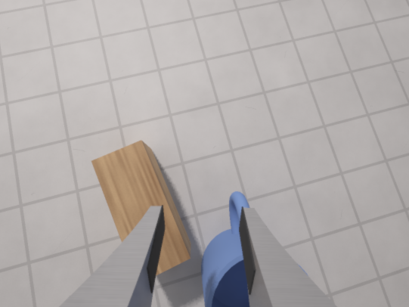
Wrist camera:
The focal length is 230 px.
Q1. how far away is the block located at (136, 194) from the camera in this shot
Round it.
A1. 0.18 m

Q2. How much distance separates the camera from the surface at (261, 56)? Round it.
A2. 0.25 m

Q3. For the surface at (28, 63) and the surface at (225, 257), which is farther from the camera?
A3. the surface at (28, 63)

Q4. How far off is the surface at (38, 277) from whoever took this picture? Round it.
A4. 0.21 m

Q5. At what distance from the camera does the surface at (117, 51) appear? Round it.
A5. 0.24 m

